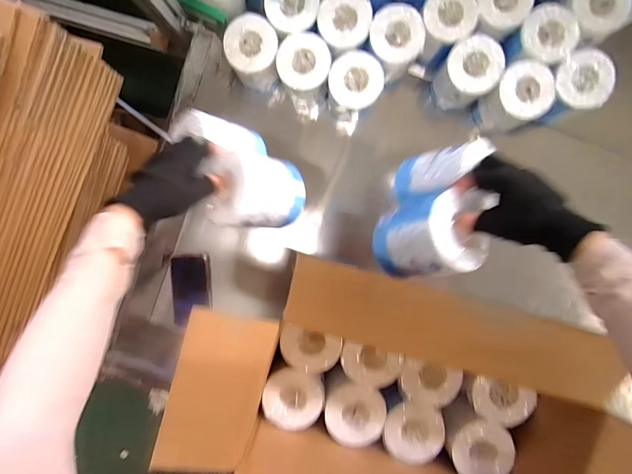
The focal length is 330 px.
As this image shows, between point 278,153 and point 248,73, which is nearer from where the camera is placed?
point 248,73

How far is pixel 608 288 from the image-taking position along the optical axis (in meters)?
0.295

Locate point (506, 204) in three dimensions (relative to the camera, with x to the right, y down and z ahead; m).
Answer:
(0.203, -0.034, 0.353)

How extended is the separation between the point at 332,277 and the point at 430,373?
8.94 inches

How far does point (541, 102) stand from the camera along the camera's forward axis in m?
0.568

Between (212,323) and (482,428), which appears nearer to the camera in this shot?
(212,323)

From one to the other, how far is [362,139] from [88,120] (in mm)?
591

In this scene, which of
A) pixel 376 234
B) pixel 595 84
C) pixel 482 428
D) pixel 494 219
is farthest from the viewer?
pixel 595 84

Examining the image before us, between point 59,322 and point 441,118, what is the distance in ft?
2.489

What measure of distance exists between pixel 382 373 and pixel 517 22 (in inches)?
24.80

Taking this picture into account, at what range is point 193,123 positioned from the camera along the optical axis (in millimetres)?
441

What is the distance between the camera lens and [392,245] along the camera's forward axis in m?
0.417

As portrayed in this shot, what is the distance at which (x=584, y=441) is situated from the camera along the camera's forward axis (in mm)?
433

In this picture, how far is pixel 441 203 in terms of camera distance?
369 mm

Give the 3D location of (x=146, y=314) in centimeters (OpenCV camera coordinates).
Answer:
(-37.2, 16.9, 72.2)

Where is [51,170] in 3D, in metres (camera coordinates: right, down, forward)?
(-0.340, -0.086, 0.426)

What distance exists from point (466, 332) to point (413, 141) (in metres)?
0.487

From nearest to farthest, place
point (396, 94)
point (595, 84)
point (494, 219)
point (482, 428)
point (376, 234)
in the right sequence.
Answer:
point (494, 219), point (376, 234), point (482, 428), point (595, 84), point (396, 94)

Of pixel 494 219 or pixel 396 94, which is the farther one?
pixel 396 94

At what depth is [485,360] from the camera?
1.549 ft

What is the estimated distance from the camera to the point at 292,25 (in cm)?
58.0

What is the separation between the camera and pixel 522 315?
1.363 ft

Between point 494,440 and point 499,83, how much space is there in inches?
22.91
